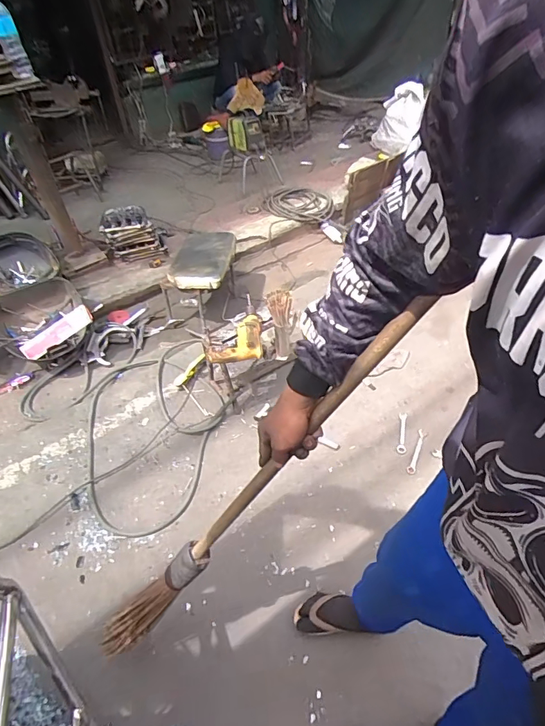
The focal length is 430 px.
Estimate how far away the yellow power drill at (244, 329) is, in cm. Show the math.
Edge pixels: (247, 293), (247, 360)
Real span across the line of sight ~ 24.0 cm
Apparent span = 360 - 293 = 67 px
Depth = focal length * real span / apparent span = 430 * 24.0 / 67 = 154.0 cm
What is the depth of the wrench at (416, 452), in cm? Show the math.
Edge pixels: (422, 431), (409, 474)
Real span across the line of sight ~ 15.6 cm
Apparent span = sqrt((422 - 409)**2 + (474 - 431)**2) = 45 px
Depth = focal length * real span / apparent span = 430 * 15.6 / 45 = 149.1 cm
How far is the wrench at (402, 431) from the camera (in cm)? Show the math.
Edge pixels: (402, 413), (401, 455)
Real span across the line of sight ~ 15.1 cm
Apparent span = sqrt((402 - 401)**2 + (455 - 413)**2) = 42 px
Depth = focal length * real span / apparent span = 430 * 15.1 / 42 = 154.6 cm
